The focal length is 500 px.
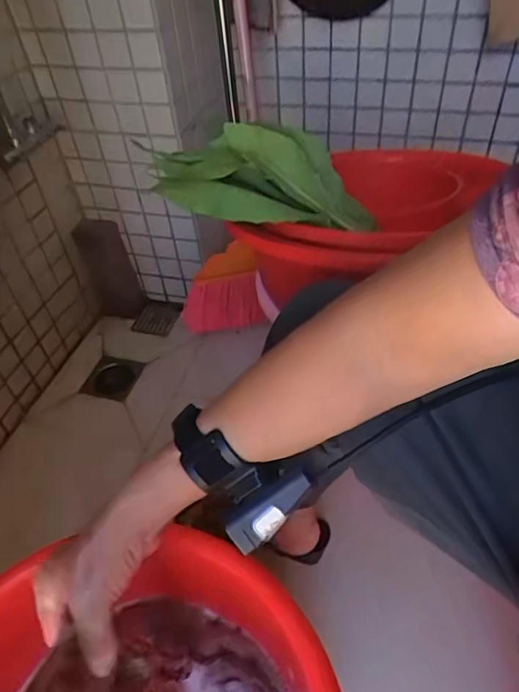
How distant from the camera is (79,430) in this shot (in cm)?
92.8

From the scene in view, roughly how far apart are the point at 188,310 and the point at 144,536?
70.5cm

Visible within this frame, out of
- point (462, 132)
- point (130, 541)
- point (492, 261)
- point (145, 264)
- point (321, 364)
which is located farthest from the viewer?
point (145, 264)

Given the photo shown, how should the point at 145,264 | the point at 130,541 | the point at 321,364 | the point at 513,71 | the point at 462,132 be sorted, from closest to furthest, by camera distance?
the point at 321,364 → the point at 130,541 → the point at 513,71 → the point at 462,132 → the point at 145,264

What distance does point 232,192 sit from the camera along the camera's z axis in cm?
48.3

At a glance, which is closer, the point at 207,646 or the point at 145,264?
the point at 207,646

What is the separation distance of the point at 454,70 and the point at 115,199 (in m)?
0.654

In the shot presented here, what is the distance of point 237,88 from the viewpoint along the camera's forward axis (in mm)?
947

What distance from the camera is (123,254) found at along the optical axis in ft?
3.423

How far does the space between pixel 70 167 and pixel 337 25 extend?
0.530 metres

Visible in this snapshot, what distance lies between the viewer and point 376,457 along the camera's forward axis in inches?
14.81

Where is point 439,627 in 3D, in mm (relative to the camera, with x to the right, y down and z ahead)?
(217, 339, 604)

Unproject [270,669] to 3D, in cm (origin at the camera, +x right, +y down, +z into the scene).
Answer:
(1.0, 30.1, 46.7)

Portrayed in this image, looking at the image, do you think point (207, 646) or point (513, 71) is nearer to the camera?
point (207, 646)

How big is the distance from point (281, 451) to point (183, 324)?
724 mm

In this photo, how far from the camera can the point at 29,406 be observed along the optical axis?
0.929 metres

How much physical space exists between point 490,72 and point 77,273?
841 millimetres

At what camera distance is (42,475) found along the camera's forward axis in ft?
2.948

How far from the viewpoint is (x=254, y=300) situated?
1024 mm

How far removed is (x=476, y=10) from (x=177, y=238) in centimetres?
63.2

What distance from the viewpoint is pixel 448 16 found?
82.3 cm

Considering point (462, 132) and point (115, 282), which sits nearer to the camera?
point (462, 132)

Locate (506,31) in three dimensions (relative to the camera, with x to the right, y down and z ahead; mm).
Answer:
(385, -489, 780)
